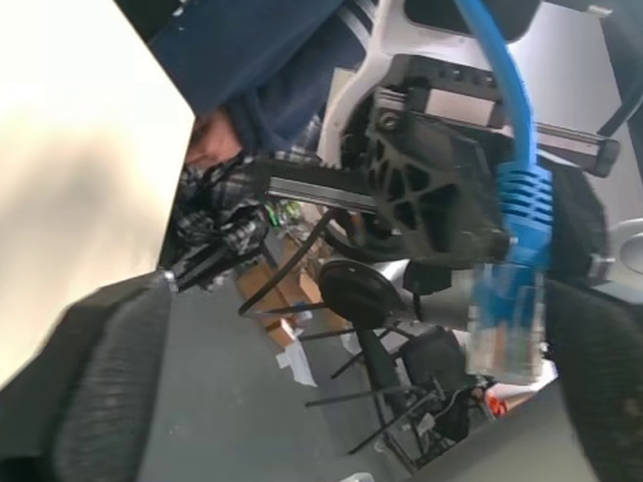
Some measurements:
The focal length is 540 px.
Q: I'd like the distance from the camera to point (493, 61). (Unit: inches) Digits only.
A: 4.4
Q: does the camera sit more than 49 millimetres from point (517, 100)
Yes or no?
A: yes
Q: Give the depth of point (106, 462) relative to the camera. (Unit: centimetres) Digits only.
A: 7.0
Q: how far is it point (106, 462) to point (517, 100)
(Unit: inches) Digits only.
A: 3.8
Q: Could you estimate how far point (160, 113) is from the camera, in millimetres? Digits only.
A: 508
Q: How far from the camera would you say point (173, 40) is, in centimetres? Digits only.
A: 58.0
